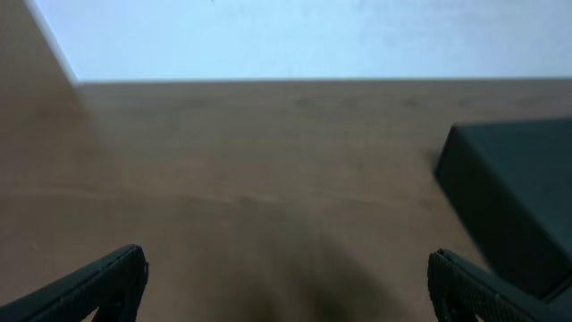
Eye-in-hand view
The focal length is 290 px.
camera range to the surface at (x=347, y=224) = 0.330 m
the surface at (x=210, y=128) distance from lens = 0.496 m
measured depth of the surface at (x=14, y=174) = 0.426 m
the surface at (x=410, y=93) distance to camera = 0.556 m
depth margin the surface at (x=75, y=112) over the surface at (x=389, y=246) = 0.261 m
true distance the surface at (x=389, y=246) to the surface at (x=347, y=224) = 0.050 m
